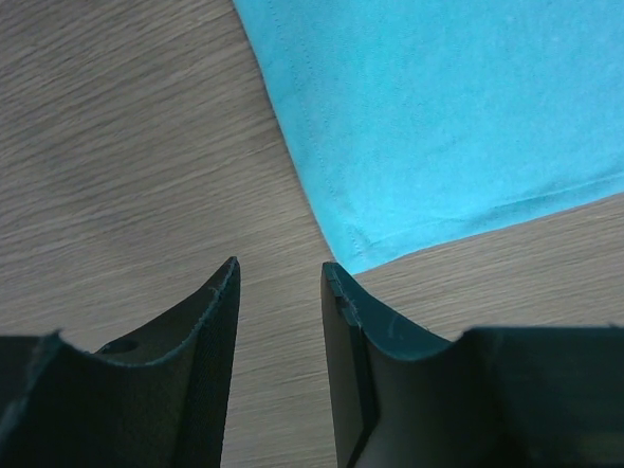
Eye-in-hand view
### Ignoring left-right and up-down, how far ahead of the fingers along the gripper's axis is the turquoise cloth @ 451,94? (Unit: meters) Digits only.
0.052

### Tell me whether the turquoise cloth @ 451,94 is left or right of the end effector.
right

